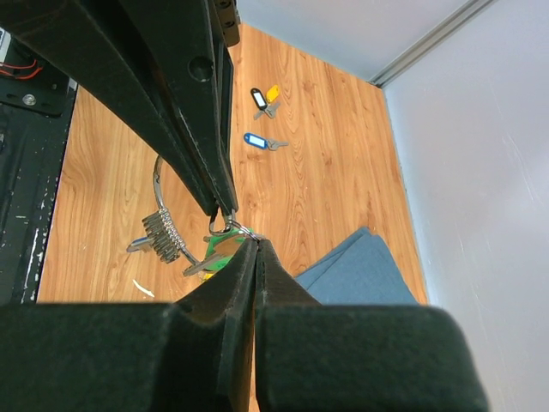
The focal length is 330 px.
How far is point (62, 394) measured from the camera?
2.8 cm

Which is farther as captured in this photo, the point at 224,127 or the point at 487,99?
the point at 487,99

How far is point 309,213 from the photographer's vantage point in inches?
24.48

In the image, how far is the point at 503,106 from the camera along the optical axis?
0.685 m

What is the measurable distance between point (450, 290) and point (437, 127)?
38.2cm

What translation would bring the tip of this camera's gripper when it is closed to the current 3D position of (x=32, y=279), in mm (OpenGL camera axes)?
(-257, -64, -214)

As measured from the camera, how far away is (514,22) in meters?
0.692

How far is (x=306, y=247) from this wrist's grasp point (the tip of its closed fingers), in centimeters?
45.0

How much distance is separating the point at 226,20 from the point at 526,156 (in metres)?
0.711

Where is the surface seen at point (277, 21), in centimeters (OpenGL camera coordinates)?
(1.3, 42.5, -77.2)

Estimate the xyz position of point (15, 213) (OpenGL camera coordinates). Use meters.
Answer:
(-0.291, -0.011, -0.374)

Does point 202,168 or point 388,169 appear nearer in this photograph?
point 202,168

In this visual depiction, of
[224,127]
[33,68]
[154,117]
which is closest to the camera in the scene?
[154,117]

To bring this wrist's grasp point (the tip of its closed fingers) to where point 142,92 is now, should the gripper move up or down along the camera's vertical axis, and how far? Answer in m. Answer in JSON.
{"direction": "up", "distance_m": 0.056}

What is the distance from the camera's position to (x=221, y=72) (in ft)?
0.496

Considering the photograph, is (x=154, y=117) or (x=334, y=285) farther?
(x=334, y=285)

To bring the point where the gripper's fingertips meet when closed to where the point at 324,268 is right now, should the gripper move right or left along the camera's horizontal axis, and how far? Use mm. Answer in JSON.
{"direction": "right", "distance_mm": 98}

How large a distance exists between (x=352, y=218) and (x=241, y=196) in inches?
10.11

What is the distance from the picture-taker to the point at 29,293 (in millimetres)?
358

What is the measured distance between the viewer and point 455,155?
2.474 ft

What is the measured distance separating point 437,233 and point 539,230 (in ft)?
0.636

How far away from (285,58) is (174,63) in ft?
2.298

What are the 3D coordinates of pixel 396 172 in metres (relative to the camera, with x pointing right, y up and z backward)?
(0.311, 0.077, -0.830)

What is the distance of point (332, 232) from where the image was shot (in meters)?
0.637

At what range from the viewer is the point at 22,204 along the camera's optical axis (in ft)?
1.251

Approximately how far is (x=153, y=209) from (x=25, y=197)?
146 mm

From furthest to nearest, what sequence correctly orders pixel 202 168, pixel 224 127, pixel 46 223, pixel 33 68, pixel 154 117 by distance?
pixel 33 68 > pixel 46 223 > pixel 224 127 > pixel 202 168 > pixel 154 117
